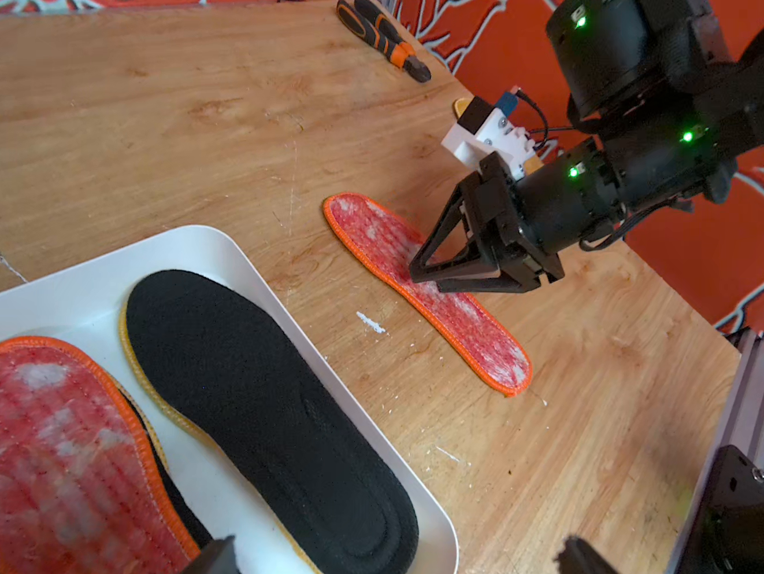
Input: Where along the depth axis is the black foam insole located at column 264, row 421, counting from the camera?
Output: 235 millimeters or so.
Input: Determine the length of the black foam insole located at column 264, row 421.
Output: I'd say 234 millimeters.
